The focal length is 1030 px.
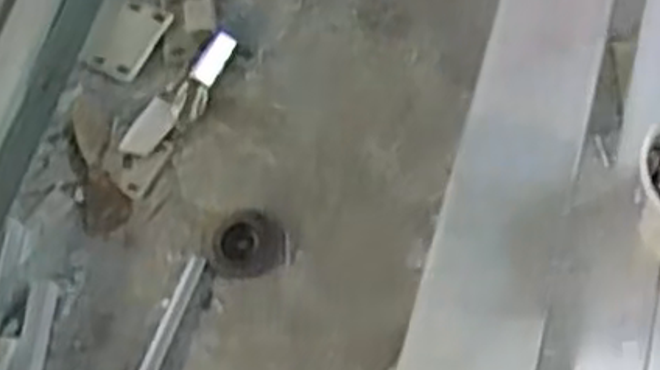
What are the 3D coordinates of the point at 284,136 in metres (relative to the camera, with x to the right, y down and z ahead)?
(-0.066, -0.074, 1.559)

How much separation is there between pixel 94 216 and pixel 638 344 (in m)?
0.912

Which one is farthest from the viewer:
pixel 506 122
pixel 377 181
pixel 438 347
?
pixel 377 181

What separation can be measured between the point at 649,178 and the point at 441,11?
914 millimetres

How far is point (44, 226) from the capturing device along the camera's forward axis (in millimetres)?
1507

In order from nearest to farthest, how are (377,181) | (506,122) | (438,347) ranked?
(438,347) → (506,122) → (377,181)

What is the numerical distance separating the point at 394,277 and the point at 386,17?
17.26 inches

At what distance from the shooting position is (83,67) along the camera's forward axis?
5.350 feet

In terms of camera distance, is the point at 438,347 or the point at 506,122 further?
the point at 506,122

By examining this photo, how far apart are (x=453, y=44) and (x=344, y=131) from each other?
0.743 feet

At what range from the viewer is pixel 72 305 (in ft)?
4.909

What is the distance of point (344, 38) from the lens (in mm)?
1622

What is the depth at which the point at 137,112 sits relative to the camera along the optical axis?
1.588 m

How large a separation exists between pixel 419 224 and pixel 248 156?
0.907 ft

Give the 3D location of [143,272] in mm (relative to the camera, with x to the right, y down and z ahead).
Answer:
(-253, 119, 1495)

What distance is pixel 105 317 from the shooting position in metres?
1.485

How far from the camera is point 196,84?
5.249 ft

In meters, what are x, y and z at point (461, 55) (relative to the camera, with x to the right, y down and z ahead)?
(0.205, -0.202, 1.591)

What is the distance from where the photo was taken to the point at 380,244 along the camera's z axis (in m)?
1.456

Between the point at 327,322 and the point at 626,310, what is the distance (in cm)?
64.5

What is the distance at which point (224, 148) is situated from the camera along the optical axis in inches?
61.12

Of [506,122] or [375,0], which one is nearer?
[506,122]

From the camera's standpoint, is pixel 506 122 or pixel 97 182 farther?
pixel 97 182
